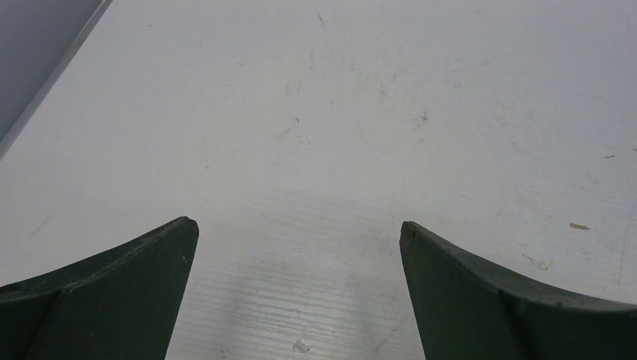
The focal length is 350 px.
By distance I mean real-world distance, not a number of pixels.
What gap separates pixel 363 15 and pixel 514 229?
223 millimetres

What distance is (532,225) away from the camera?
0.229 meters

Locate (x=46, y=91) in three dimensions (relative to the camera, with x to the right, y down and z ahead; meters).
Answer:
(-0.218, -0.071, 0.271)

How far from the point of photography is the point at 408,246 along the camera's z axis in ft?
0.449

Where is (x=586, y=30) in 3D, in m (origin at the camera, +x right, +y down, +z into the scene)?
(0.245, -0.137, 0.325)

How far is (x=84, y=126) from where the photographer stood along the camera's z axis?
0.822 ft

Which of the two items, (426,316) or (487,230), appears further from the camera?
(487,230)

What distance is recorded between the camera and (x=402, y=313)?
0.651ft

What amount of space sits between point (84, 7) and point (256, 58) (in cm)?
20.9

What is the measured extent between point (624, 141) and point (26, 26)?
493mm

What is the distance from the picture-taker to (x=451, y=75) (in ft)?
0.952

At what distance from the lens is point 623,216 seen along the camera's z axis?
0.772 ft

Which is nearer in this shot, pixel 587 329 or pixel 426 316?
pixel 587 329

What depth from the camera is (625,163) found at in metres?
0.256

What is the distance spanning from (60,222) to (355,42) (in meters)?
0.261

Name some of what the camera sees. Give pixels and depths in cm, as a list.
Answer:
- counter [330,111]: 26.7 cm

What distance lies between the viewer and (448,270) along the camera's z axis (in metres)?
0.097
